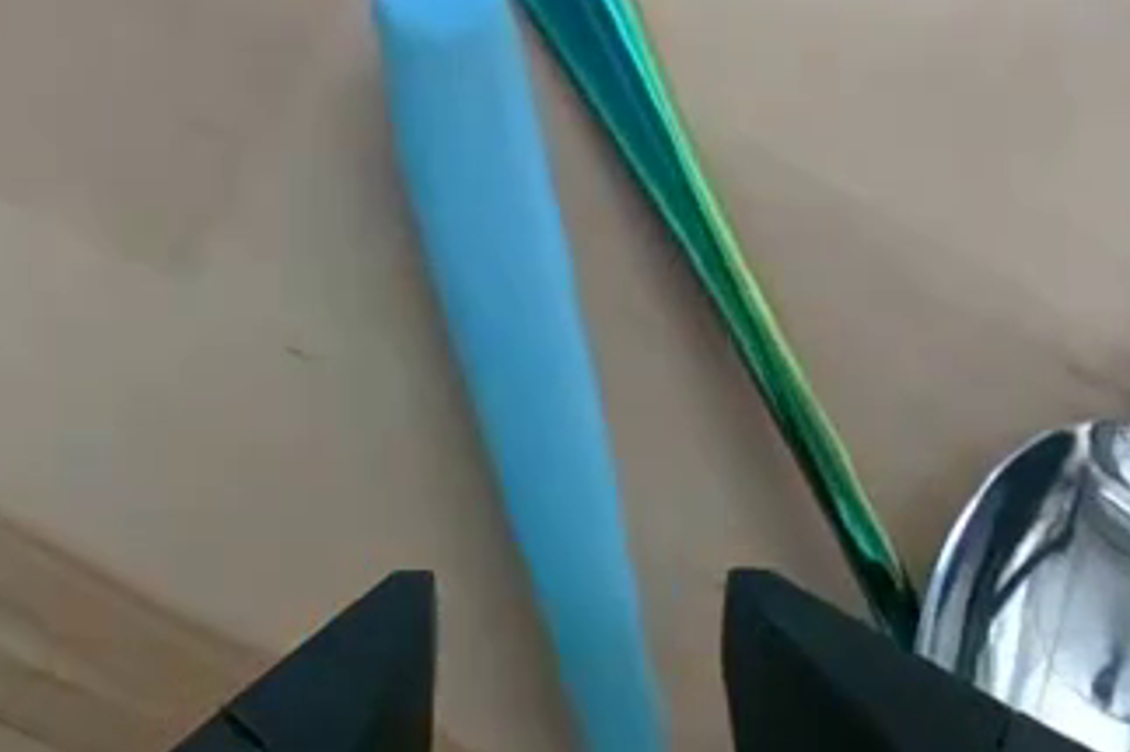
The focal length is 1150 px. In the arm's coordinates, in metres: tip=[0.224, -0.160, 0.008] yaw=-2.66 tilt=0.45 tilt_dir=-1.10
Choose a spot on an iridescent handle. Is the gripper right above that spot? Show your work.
Iridescent handle: at (687, 218)
Going straight down, the gripper lands at: (594, 622)
Error right in the image ~ 0.012 m
Error up in the image ~ 0.046 m
Image right, in the arm's axes = (cos(yaw), sin(yaw)) = (cos(-2.66), sin(-2.66)) = (-0.886, -0.463)
Image up, in the arm's axes = (-sin(yaw), cos(yaw)) = (0.463, -0.886)
Move = error right * image right + error up * image up = 0.012 * (-0.886, -0.463) + 0.046 * (0.463, -0.886) = (0.011, -0.046) m
Goal = tip + move = (0.224, -0.160) + (0.011, -0.046) = (0.235, -0.206) m
Length of the move = sqrt(0.011**2 + (-0.046)**2) = 0.047 m
Lined up (within 0.02 m)? 0.047 >= 0.02, so no
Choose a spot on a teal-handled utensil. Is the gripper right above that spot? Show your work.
Teal-handled utensil: at (537, 410)
Going straight down, the gripper lands at: (594, 622)
Error right in the image ~ -0.006 m
Error up in the image ~ 0.022 m
Image right, in the arm's axes = (cos(yaw), sin(yaw)) = (cos(-2.66), sin(-2.66)) = (-0.886, -0.463)
Image up, in the arm's axes = (-sin(yaw), cos(yaw)) = (0.463, -0.886)
Move = error right * image right + error up * image up = -0.006 * (-0.886, -0.463) + 0.022 * (0.463, -0.886) = (0.016, -0.017) m
Goal = tip + move = (0.224, -0.160) + (0.016, -0.017) = (0.240, -0.177) m
Length of the move = sqrt(0.016**2 + (-0.017)**2) = 0.023 m
Lined up (within 0.02 m)? 0.023 >= 0.02, so no
